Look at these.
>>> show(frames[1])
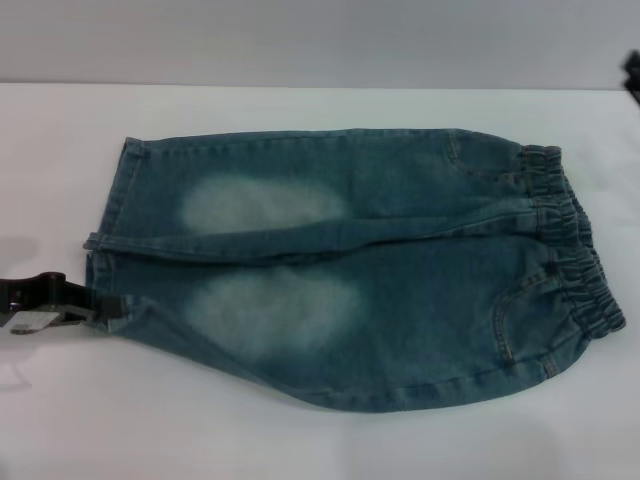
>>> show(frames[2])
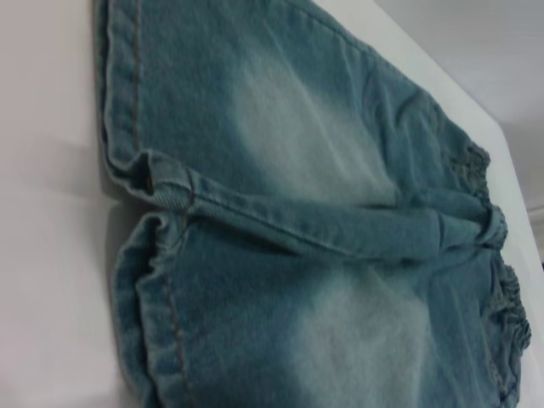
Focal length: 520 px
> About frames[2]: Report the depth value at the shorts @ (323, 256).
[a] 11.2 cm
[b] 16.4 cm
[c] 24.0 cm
c
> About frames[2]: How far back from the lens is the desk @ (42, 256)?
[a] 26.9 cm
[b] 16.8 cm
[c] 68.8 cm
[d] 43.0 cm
b
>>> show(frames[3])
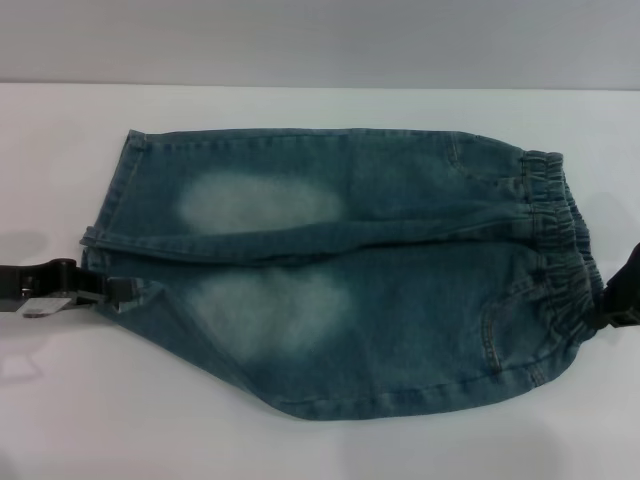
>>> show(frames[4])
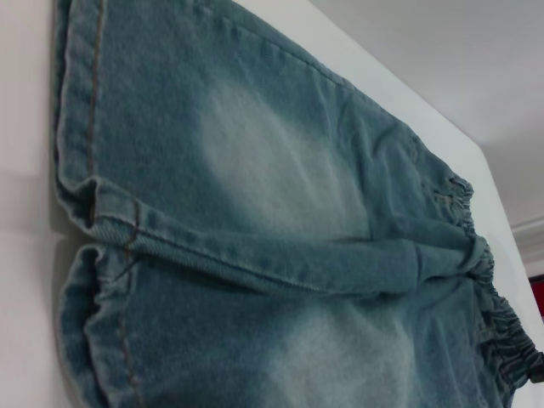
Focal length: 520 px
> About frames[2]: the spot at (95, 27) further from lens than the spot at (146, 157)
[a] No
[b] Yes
b
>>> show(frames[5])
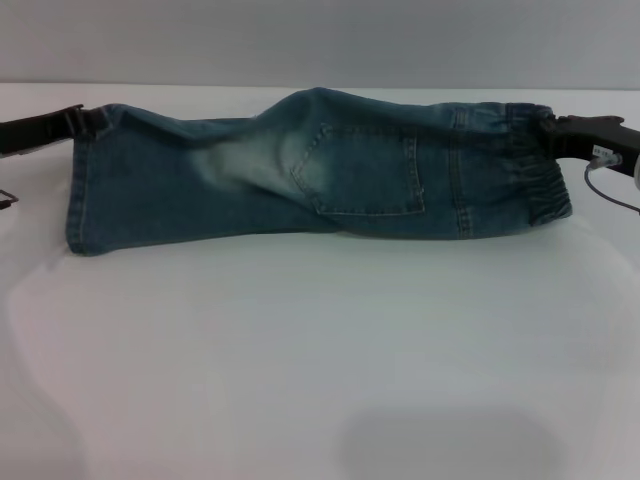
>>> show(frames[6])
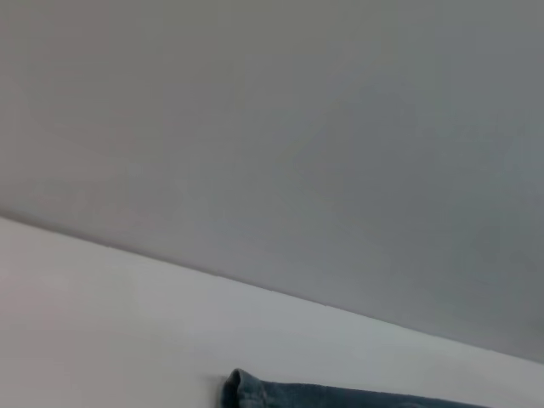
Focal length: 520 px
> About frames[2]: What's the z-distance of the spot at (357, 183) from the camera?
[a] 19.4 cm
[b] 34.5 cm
b
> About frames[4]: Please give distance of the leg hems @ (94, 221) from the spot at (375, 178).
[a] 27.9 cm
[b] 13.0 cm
a
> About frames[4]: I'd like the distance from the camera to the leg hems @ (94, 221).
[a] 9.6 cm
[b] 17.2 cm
b
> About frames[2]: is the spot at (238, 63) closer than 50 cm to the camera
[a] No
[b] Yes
b
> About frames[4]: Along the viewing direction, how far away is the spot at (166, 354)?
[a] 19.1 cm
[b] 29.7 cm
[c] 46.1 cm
a
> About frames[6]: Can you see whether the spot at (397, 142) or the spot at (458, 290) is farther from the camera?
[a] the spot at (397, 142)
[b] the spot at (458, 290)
b
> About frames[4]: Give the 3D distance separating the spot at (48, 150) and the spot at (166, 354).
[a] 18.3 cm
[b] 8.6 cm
b
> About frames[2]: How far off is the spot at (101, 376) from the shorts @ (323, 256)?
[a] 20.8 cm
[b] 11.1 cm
b
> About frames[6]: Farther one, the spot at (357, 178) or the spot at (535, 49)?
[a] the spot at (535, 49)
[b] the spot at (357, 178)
b
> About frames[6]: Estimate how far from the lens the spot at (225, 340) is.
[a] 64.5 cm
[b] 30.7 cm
b
